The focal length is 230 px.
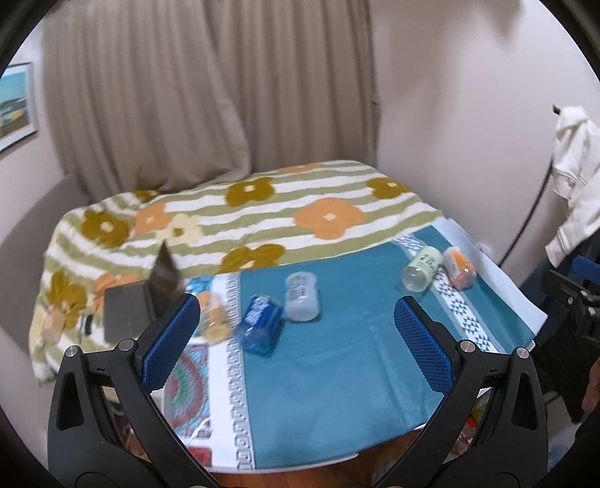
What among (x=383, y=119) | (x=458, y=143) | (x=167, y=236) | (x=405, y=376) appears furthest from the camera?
(x=383, y=119)

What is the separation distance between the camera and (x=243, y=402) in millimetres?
282

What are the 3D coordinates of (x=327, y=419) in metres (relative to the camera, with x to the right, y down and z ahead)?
(0.044, 0.274, 0.254)

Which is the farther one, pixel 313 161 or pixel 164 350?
pixel 313 161

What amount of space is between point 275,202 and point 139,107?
1032mm

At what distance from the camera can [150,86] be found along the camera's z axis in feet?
3.037

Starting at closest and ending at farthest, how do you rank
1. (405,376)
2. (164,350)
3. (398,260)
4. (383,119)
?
(164,350)
(405,376)
(398,260)
(383,119)

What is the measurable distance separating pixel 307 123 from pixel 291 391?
4.753ft

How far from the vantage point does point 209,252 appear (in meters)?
0.918

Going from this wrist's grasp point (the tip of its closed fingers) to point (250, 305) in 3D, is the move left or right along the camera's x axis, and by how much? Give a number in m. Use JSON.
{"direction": "left", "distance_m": 0.083}

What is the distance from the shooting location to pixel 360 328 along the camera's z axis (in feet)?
1.256

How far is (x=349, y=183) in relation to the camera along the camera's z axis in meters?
1.221

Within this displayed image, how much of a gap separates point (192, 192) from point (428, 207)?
4.181 feet

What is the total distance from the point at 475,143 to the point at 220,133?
126.2 centimetres

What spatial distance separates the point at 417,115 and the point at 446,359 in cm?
131.9

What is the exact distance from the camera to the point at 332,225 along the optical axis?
0.982 metres

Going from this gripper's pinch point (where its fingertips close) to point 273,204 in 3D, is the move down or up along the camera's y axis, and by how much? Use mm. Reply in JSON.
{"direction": "up", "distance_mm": 176}

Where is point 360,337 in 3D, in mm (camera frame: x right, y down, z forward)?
(109, 184, 367)

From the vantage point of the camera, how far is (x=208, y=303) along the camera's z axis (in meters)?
0.390

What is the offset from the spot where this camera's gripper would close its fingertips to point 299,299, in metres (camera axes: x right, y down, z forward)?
(0.003, 0.080, 0.255)

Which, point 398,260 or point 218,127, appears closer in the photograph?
point 398,260

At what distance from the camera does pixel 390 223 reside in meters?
0.959

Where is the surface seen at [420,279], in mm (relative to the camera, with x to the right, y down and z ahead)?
(240, 91, 402)

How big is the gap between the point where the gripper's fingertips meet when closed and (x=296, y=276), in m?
0.303

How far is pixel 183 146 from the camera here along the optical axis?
1.162 m

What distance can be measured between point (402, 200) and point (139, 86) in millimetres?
1611

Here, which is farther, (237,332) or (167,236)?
(167,236)
